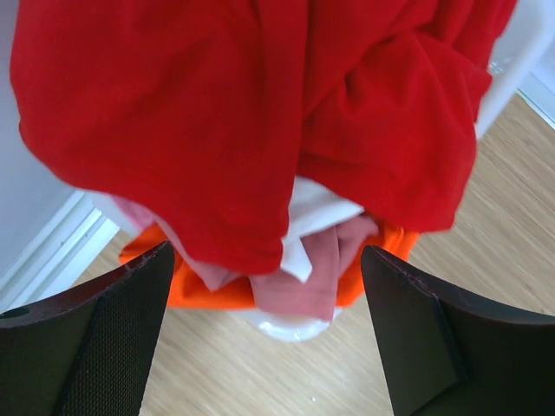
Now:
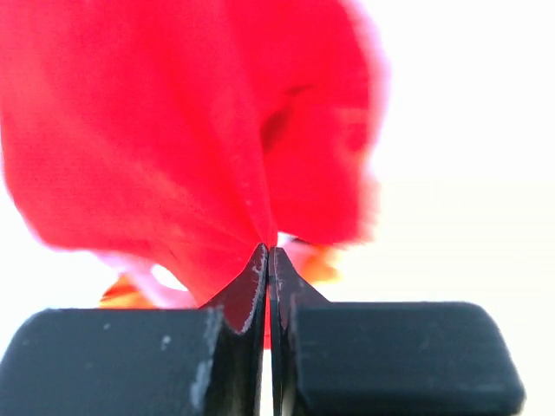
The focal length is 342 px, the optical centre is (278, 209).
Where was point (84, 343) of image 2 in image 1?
on the gripper
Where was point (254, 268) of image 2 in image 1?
on the gripper
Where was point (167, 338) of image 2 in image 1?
on the gripper
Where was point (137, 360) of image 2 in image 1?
on the gripper
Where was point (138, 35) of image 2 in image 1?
out of view
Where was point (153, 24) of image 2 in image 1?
out of view
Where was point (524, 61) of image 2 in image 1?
out of view
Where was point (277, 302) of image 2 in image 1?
on the gripper
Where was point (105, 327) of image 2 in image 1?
on the gripper
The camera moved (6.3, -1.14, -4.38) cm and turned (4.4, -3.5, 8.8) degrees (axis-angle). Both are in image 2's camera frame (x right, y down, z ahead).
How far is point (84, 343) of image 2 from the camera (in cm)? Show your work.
In image 1: it moves with the camera, so can't triangulate
Estimated depth ≈ 3.1 cm
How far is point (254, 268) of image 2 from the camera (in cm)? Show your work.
In image 1: it moves with the camera, so can't triangulate
Estimated depth ≈ 11.1 cm
